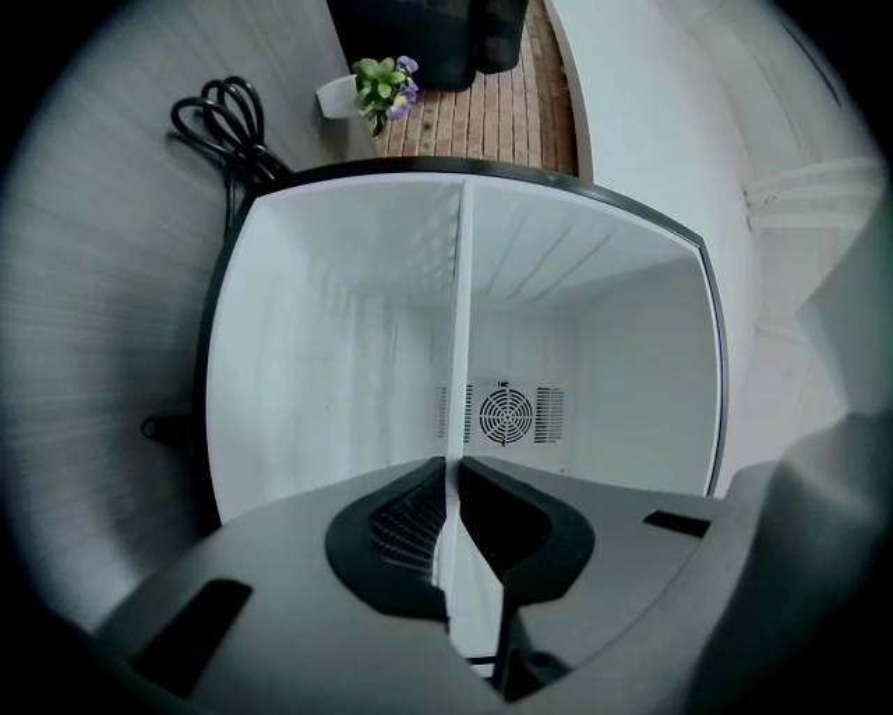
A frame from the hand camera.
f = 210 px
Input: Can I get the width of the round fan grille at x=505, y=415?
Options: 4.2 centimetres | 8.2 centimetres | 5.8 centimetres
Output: 8.2 centimetres
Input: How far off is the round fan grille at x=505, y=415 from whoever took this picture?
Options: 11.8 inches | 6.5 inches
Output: 11.8 inches
